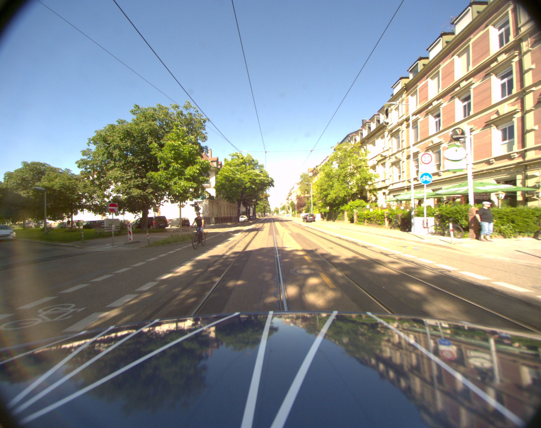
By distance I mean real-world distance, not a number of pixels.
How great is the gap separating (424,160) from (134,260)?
1398 cm

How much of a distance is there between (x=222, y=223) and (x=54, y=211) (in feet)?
65.4

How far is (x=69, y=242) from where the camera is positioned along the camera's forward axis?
13.5 meters

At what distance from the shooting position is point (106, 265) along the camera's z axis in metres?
7.18

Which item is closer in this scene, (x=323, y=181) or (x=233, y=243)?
(x=233, y=243)

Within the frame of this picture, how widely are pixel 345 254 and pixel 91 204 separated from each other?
29237mm

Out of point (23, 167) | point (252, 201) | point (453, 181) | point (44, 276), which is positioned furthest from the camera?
point (252, 201)

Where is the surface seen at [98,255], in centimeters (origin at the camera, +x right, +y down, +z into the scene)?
(-851, 193, 935)

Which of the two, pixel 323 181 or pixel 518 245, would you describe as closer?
pixel 518 245

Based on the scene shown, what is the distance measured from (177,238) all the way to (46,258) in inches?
227

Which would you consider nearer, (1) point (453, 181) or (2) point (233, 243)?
(2) point (233, 243)

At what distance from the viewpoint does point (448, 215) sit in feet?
33.9

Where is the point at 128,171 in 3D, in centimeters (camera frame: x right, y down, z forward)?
(-1275, -392, 1692)

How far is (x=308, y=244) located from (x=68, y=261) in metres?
10.9

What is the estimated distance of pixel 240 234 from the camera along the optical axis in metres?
16.1

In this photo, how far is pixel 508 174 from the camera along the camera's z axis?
12554 mm

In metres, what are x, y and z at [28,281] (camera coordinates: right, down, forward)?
(-7.16, 1.93, 5.60)

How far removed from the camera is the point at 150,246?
36.4ft

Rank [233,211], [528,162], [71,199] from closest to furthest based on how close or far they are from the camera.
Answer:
[528,162], [71,199], [233,211]

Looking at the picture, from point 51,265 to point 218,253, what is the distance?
20.8ft

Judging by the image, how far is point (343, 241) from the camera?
11.0 meters

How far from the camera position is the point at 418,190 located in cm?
2021

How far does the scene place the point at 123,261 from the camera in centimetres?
780
